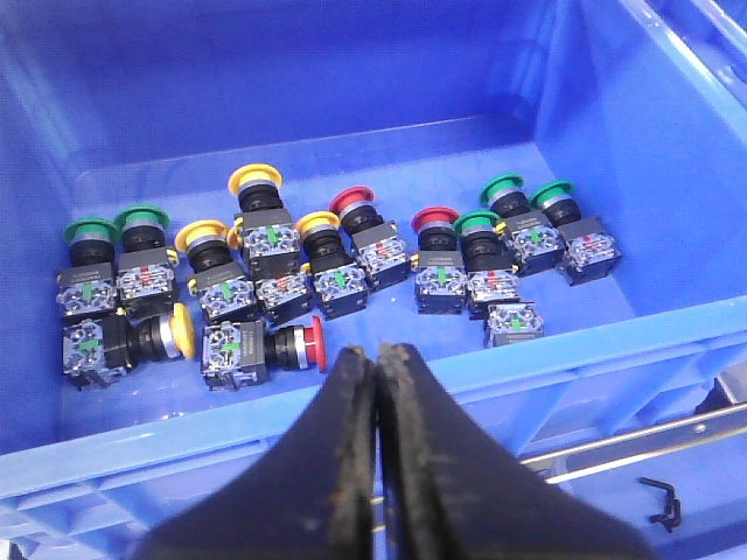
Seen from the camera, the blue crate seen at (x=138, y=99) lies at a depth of 43.5 cm.
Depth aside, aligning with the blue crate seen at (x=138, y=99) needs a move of 17.2 cm to the left and 2.9 cm up.
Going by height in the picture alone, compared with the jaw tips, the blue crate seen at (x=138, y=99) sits higher.
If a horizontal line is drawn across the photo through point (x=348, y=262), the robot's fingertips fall below it.
